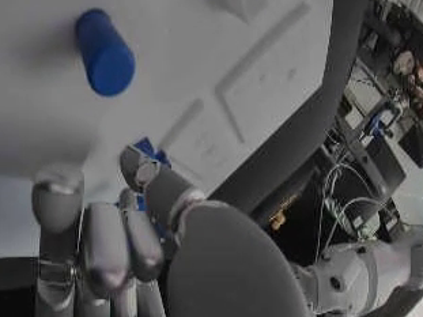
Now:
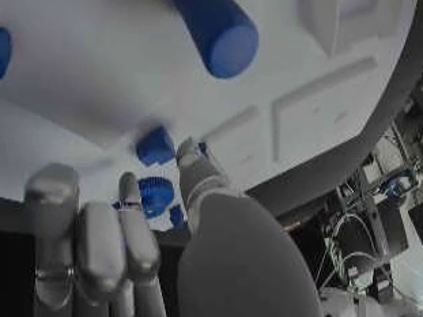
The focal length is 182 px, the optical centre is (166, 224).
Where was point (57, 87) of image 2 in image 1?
[15, 149]
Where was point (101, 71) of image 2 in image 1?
[45, 124]
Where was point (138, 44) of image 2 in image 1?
[67, 90]
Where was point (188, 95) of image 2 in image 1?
[129, 114]
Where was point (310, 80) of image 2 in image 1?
[246, 52]
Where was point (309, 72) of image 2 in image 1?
[241, 45]
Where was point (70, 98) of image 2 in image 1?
[27, 154]
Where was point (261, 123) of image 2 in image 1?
[211, 111]
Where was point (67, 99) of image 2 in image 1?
[26, 156]
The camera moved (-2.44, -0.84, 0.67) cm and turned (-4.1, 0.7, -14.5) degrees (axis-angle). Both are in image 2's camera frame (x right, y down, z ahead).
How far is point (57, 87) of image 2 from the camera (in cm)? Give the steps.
In image 1: (15, 149)
Lens distortion: too large to triangulate
Estimated depth ≈ 7.3 cm
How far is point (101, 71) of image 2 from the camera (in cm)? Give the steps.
In image 1: (45, 124)
Lens distortion: too large to triangulate
Estimated depth ≈ 7.5 cm
